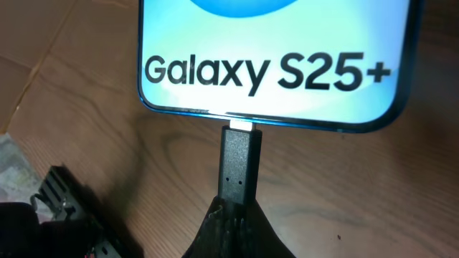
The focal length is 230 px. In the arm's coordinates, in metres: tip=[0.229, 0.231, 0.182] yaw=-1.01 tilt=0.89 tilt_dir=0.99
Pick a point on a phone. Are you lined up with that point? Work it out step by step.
Phone: pixel (290, 63)
Going straight down, the gripper lands at: (306, 214)
Error right in the picture ≈ 0.036 m (measured parallel to the ground, though from here the point appears left of the landing spot)
Error up in the picture ≈ 0.042 m
Picture right, in the arm's axes = (cos(yaw), sin(yaw)) = (cos(-1.01), sin(-1.01)) = (0.532, -0.847)
Picture up, in the arm's axes = (-sin(yaw), cos(yaw)) = (0.847, 0.532)
Move = error right * picture right + error up * picture up = 0.036 * (0.532, -0.847) + 0.042 * (0.847, 0.532) = (0.055, -0.008) m
New position = tip + move = (0.229, 0.231) + (0.055, -0.008) = (0.284, 0.223) m
Length of the move = sqrt(0.055^2 + (-0.008)^2) = 0.056 m
Lined up (within 0.02 m)? 0.056 >= 0.02, so no
